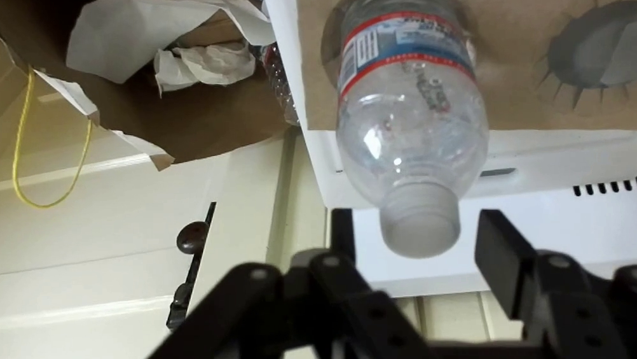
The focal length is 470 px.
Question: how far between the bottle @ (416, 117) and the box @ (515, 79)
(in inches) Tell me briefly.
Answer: Best guess: 4.5 in.

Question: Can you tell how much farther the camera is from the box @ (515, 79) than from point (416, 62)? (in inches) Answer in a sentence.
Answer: The box @ (515, 79) sits 2.9 in further back.

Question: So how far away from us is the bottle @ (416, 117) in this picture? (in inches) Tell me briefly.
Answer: Looks like 6.7 in.

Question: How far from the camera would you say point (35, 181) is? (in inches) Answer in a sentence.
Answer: Its depth is about 41.8 in.

